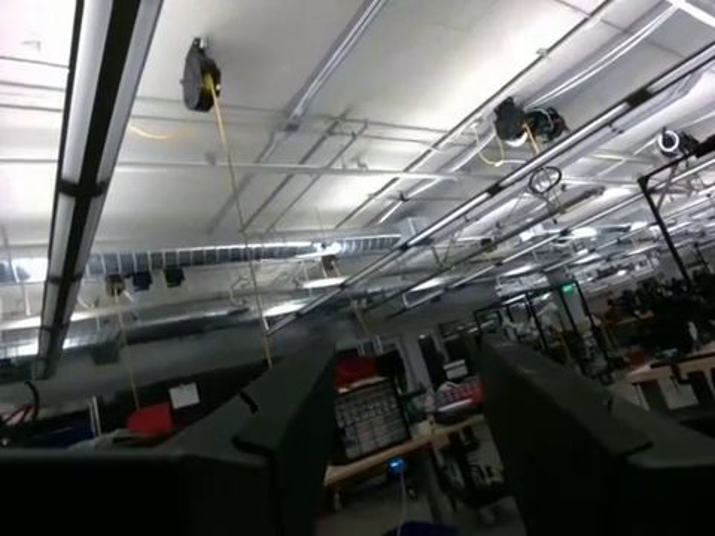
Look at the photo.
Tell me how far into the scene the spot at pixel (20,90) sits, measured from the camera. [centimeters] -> 221.4 cm
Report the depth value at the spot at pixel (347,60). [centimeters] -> 262.5 cm
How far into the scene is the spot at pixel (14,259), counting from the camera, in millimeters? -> 3359 mm
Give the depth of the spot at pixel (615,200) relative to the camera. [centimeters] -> 502.7 cm
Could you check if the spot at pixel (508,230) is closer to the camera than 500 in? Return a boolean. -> true
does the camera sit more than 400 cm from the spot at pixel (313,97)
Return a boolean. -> false
